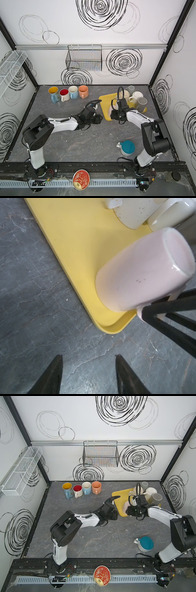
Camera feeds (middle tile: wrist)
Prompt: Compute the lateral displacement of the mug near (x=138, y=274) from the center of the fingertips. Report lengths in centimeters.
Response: right by 5.6

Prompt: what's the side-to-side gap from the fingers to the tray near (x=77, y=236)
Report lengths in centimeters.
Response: left by 1.8

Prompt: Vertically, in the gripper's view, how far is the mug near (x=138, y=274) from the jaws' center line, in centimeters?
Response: up by 5.1

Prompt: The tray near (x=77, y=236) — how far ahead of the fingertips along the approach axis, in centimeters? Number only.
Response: 14.8

